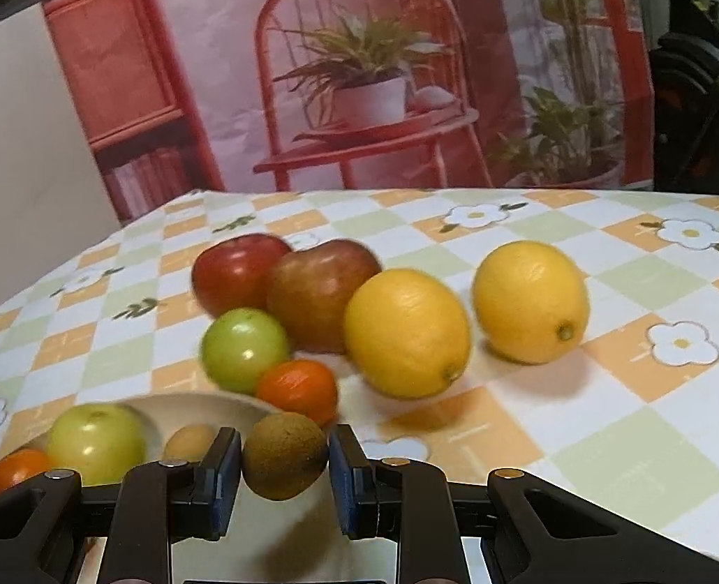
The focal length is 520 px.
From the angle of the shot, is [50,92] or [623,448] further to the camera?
[50,92]

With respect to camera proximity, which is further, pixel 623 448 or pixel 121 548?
pixel 623 448

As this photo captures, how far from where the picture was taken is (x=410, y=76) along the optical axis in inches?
37.33

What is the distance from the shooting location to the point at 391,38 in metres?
0.908

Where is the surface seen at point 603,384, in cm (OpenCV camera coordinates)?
(11.5, 4.1, 22.3)

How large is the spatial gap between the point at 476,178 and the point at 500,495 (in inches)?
41.23

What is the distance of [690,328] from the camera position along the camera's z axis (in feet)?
0.785

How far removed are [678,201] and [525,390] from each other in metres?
0.280

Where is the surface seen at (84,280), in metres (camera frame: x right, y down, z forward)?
(-0.287, -0.014, 0.496)

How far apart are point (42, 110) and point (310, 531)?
1.243 m

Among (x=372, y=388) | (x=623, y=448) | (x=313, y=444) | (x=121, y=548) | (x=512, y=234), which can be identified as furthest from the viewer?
(x=512, y=234)

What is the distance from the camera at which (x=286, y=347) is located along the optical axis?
25.8 centimetres

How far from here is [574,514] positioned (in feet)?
0.256

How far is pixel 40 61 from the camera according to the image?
980 millimetres

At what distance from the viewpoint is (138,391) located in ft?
0.968

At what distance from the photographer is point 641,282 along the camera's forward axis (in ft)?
0.951

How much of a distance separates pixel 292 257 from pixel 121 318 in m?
0.198
